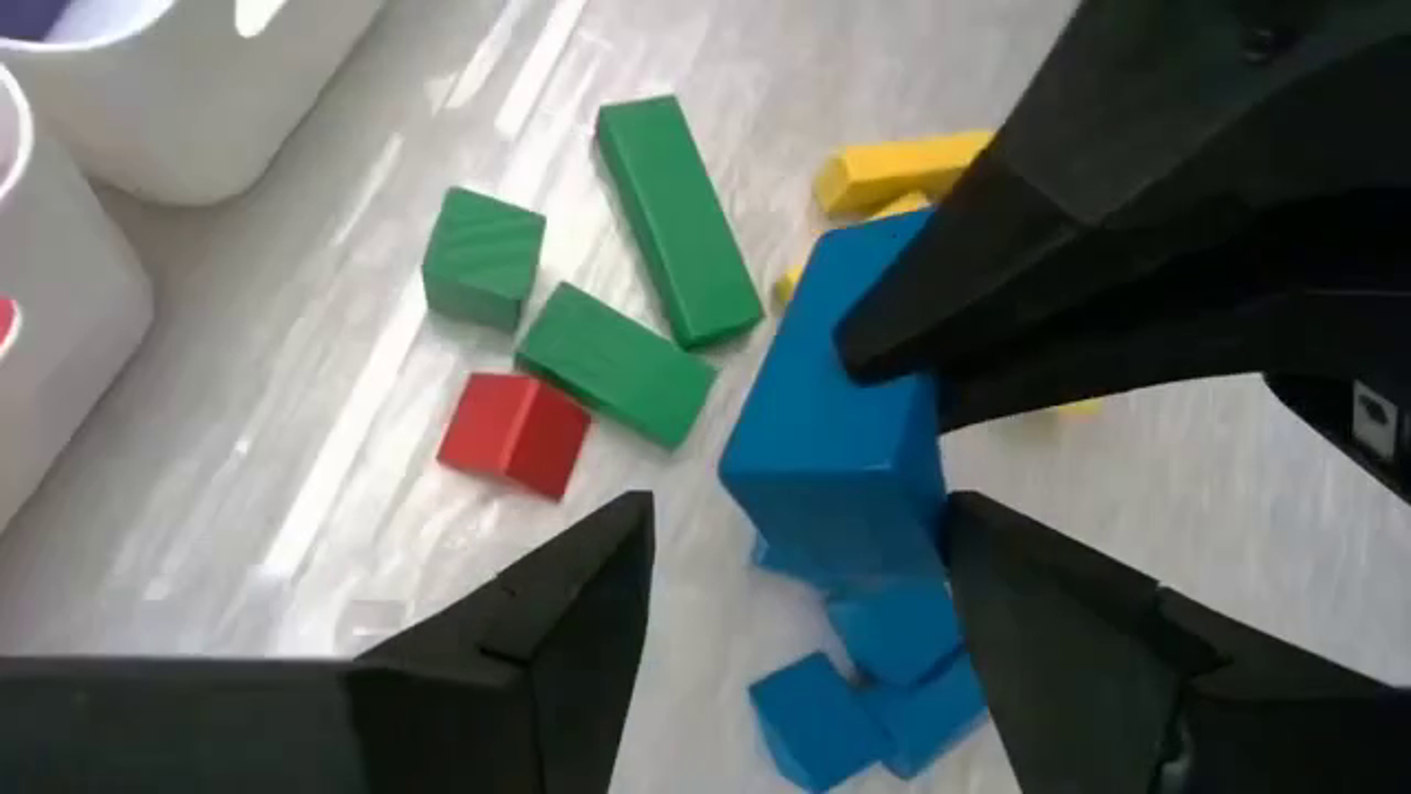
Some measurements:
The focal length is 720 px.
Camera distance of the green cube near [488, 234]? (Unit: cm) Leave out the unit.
20.9
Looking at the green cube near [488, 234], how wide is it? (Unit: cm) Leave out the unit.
3.1
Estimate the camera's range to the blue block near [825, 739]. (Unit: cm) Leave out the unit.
21.6
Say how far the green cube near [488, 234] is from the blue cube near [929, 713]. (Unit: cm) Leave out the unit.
19.7
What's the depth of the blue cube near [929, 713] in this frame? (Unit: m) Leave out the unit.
0.220
